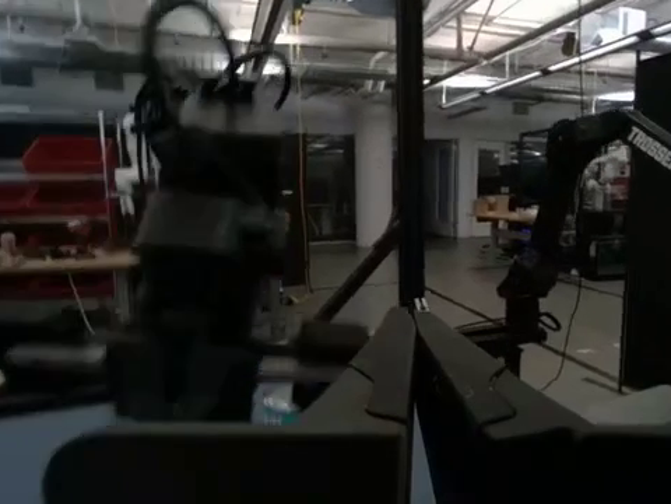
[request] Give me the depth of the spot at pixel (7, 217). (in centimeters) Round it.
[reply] Approximately 313 cm.
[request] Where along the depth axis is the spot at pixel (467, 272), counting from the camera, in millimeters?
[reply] About 4303 mm.
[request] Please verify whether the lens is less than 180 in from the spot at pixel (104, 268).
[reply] yes
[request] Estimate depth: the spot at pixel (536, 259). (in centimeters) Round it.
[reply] 81 cm, roughly.
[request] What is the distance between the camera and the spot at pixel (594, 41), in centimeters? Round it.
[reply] It's roughly 430 cm from the lens.
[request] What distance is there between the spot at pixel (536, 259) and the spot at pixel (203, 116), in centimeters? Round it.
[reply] approx 71 cm
